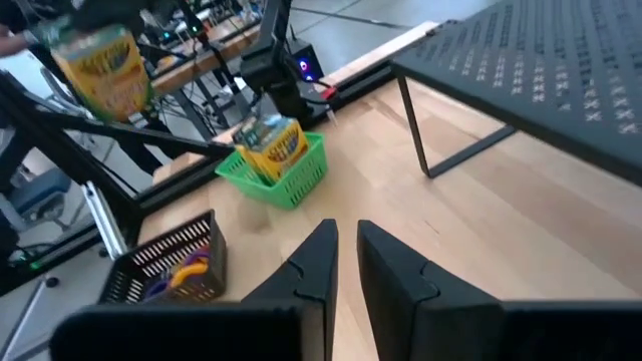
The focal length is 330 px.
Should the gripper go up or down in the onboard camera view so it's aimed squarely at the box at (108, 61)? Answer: Up
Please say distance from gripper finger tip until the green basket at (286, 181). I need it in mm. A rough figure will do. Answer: 313 mm
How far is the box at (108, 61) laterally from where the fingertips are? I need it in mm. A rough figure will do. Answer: Left 236 mm
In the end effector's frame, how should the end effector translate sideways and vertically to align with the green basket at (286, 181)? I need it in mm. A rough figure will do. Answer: Left 53 mm, then down 94 mm
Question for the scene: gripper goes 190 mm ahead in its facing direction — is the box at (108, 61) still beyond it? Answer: Yes
